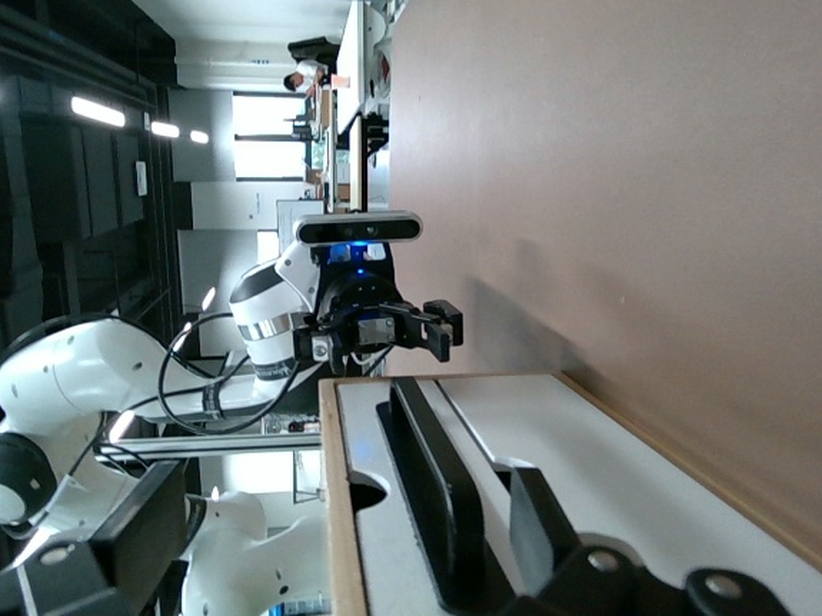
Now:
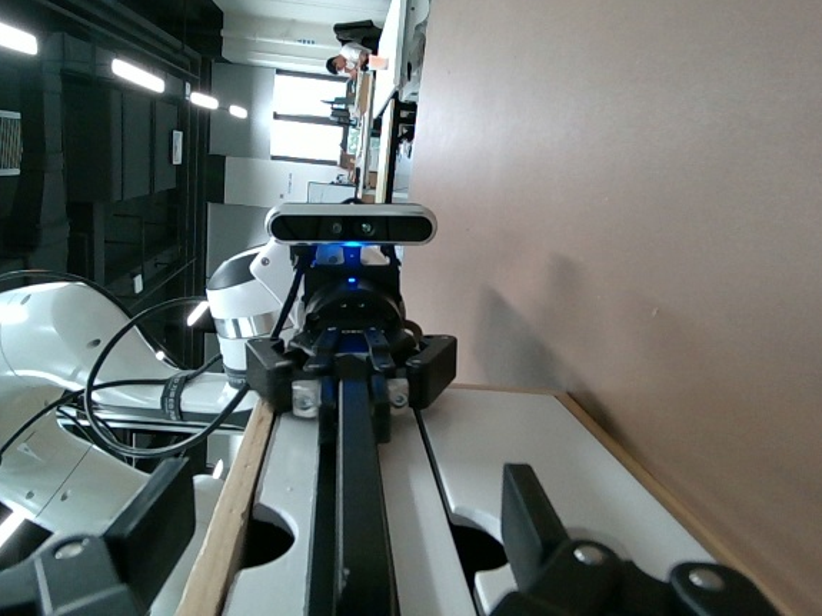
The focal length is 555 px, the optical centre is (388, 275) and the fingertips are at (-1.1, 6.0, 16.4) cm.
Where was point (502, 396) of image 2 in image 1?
[506, 379]
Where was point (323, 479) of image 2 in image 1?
[393, 445]
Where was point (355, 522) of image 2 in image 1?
[441, 460]
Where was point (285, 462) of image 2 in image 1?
[360, 438]
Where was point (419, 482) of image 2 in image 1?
[460, 442]
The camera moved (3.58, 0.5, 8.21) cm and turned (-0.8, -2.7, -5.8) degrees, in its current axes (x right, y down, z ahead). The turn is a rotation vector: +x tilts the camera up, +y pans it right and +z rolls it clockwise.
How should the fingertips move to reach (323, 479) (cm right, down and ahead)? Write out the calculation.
In image 1: (393, 445)
Lens distortion: small
Without the rotation = (393, 445) rotated by (0.8, 2.7, 5.8) degrees = (402, 438)
Parallax in x = 402 − 323 = 79 px
Pixels from centre = 402 − 388 = 14 px
Depth = (focal length × move right − pixels from centre × move ahead) / parallax = (555 × 3.58 − 14 × 8.21) / 79 = (1986.9 − 114.94) / 79 = 1871.96 / 79 = 23.7 cm
Right of the camera = (x − centre x) × depth / focal length = (323 − 388) × 23.7 / 555 = -2.8 cm
Down from the camera = (y − centre y) × depth / focal length = (479 − 275) × 23.7 / 555 = 8.7 cm
From the fingertips = (right, down, depth) − fingertips = (-2.8, 8.7, 23.7) − (-1.1, 6.0, 16.4) = (-1.7, 2.7, 7.3) cm
Between the fingers? no
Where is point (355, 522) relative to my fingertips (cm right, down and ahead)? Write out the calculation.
In image 1: (441, 460)
Lens distortion: small
Without the rotation = (441, 460) rotated by (0.8, 2.7, 5.8) degrees = (449, 458)
Parallax in x = 449 − 355 = 94 px
Pixels from centre = 449 − 388 = 61 px
Depth = (focal length × move right − pixels from centre × move ahead) / parallax = (555 × 3.58 − 61 × 8.21) / 94 = (1986.9 − 500.81) / 94 = 1486.09 / 94 = 15.8 cm
Right of the camera = (x − centre x) × depth / focal length = (355 − 388) × 15.8 / 555 = -0.9 cm
Down from the camera = (y − centre y) × depth / focal length = (522 − 275) × 15.8 / 555 = 7.0 cm
From the fingertips = (right, down, depth) − fingertips = (-0.9, 7.0, 15.8) − (-1.1, 6.0, 16.4) = (0.2, 1.0, -0.6) cm
Between the fingers? maybe
